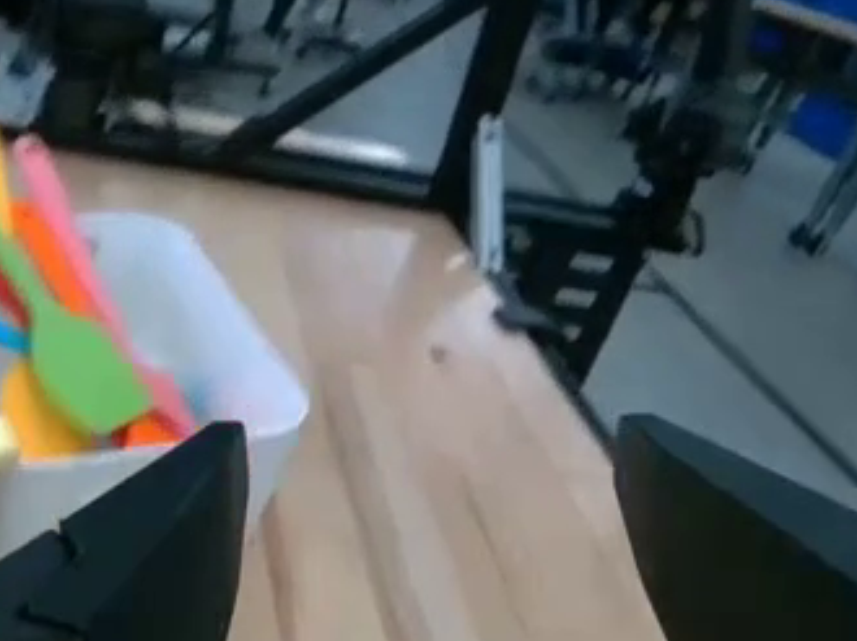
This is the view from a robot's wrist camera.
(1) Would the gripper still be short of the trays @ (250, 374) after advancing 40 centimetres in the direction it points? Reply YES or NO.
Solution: NO
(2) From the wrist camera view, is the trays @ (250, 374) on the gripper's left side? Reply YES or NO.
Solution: YES
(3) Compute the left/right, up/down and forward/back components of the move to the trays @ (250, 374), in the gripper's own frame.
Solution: 5.7 centimetres to the left, 11.5 centimetres down, 26.7 centimetres forward
